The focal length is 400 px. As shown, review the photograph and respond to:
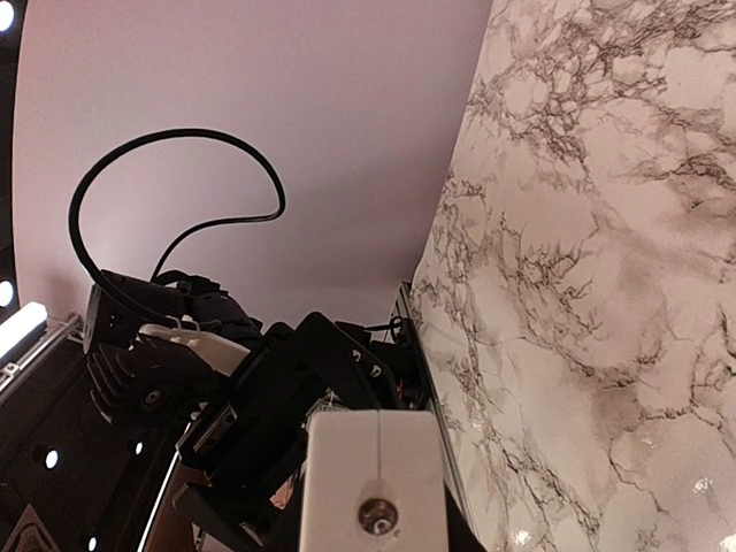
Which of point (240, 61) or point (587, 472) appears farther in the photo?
point (240, 61)

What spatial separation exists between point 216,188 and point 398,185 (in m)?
0.326

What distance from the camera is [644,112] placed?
0.191 meters

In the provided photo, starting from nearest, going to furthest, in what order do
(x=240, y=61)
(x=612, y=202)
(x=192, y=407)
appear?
(x=192, y=407), (x=612, y=202), (x=240, y=61)

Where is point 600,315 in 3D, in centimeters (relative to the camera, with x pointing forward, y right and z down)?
(21.4, 15.0, 2.6)

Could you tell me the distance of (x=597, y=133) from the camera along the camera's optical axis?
24.1 centimetres

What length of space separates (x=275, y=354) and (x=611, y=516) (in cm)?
20.0

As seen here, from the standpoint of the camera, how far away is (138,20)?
0.531 meters

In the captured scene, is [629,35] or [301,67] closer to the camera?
[629,35]

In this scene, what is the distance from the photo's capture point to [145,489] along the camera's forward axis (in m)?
4.042

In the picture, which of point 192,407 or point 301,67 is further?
point 301,67

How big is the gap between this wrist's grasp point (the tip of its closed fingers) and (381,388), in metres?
0.106

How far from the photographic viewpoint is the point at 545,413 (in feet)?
0.801

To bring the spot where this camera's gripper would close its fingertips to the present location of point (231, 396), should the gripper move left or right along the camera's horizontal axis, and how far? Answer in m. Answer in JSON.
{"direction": "left", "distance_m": 0.068}

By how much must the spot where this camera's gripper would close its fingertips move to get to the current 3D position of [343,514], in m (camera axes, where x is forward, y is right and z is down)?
(-0.043, -0.005, -0.016)

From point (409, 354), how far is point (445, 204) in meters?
0.233

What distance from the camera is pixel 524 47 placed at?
37.9 cm

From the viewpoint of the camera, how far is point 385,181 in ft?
2.221

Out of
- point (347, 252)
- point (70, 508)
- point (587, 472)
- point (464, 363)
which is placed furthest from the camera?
point (70, 508)

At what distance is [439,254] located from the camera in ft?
1.875

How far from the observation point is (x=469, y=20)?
561mm

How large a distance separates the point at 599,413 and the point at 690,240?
0.360 feet

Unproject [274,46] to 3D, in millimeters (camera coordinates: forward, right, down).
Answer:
(578, -142, -378)

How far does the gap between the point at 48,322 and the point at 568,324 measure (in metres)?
0.982

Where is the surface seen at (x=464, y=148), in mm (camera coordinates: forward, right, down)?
(551, 154, -183)

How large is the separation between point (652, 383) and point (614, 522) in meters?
0.077

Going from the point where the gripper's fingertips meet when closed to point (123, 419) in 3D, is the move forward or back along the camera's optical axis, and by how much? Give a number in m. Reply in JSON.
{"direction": "forward", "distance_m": 0.036}
